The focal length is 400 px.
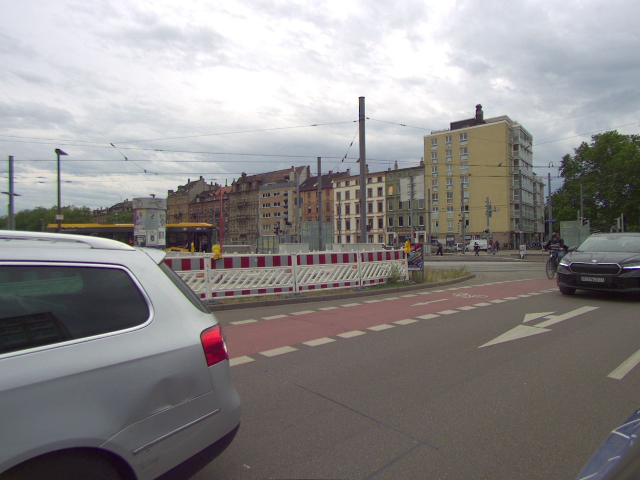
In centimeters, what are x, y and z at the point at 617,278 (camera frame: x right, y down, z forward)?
(678, 85, 929)

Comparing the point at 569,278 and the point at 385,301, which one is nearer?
the point at 385,301

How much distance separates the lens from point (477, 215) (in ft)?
249

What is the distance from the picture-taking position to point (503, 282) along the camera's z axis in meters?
13.1

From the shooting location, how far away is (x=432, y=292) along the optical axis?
10.8 metres

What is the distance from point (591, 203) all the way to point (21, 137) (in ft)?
268

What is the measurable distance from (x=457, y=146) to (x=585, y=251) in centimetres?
7420

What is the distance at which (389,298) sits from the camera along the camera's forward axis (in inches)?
385

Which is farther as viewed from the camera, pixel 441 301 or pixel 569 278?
pixel 569 278

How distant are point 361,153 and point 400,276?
607 centimetres

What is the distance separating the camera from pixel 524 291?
36.0 feet

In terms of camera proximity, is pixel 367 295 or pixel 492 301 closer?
pixel 492 301

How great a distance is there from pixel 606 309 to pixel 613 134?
7639 cm

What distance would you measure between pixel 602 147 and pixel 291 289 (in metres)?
82.2

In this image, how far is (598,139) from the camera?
230 ft

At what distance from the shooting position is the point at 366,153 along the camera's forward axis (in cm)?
1642

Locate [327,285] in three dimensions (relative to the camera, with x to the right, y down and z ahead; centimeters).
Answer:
(21, 114, 1035)

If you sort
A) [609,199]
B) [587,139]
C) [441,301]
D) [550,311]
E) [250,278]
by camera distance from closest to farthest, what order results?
[550,311]
[441,301]
[250,278]
[609,199]
[587,139]

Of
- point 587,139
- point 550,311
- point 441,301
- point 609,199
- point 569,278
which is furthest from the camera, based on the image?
point 587,139

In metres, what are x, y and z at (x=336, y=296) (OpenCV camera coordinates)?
(0.41, 1.35, 9.93)

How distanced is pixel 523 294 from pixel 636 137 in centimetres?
8442

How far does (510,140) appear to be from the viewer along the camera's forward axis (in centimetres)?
7374

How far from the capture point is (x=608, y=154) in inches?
2860
